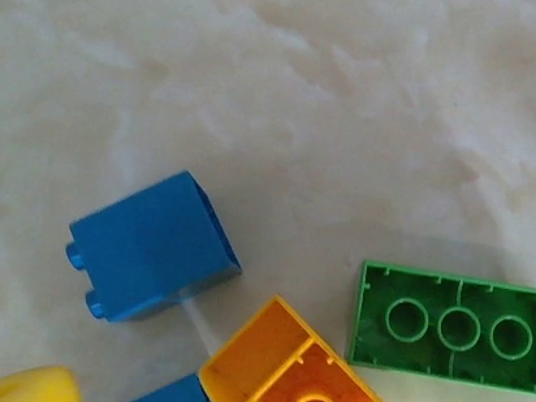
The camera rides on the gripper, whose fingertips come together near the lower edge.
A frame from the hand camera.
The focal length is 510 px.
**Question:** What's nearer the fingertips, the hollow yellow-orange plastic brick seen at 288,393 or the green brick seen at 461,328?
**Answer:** Pretty sure it's the hollow yellow-orange plastic brick.

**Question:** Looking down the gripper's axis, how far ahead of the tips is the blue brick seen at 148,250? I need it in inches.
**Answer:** About 2.3 in, forward only.

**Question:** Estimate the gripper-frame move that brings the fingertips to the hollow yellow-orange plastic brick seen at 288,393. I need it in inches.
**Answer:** You'd move 0.3 in left, 1.2 in down and 1.2 in forward.

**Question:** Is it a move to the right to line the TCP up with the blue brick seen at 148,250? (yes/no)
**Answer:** no

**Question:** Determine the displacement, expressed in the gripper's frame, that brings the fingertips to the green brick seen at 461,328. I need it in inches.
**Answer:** In the gripper frame, the offset from the fingertips to the green brick seen at 461,328 is 1.8 in right, 1.2 in down and 2.3 in forward.

